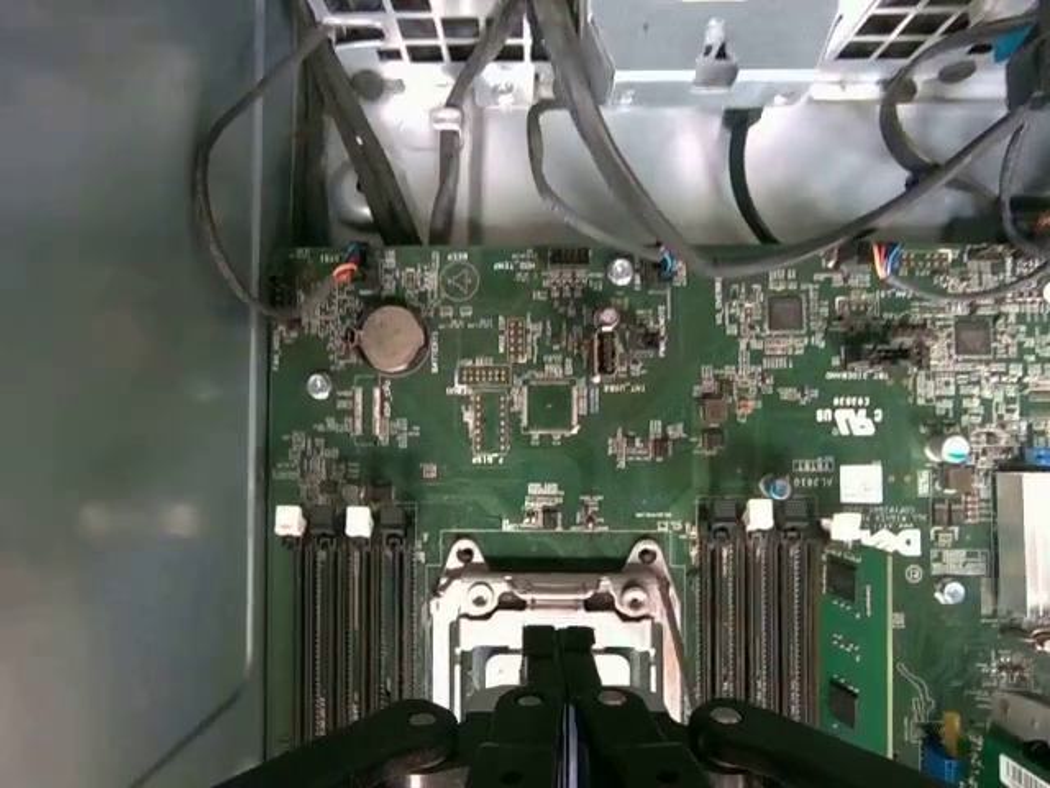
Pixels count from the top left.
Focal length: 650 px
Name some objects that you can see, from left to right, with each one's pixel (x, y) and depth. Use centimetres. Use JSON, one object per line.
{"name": "black memory slot", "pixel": [302, 570], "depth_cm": 19.9}
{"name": "black memory slot", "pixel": [325, 667], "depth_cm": 20.0}
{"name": "black memory slot", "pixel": [343, 660], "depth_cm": 19.9}
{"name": "black memory slot", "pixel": [360, 555], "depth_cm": 19.8}
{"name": "black memory slot", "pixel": [369, 650], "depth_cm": 20.0}
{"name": "gray cable", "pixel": [392, 217], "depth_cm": 21.6}
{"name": "black memory slot", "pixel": [396, 667], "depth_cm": 19.9}
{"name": "gray cable", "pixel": [479, 54], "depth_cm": 20.2}
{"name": "gray cable", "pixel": [535, 112], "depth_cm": 16.5}
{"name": "gray cable", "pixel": [556, 30], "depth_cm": 13.6}
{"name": "black memory slot", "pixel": [703, 586], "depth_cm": 19.8}
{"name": "black memory slot", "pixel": [729, 600], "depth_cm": 19.8}
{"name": "black memory slot", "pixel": [762, 547], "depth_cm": 19.5}
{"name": "black memory slot", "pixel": [798, 585], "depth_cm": 19.5}
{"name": "green motherboard", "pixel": [835, 475], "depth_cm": 20.1}
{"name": "gray cable", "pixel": [893, 133], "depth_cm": 19.2}

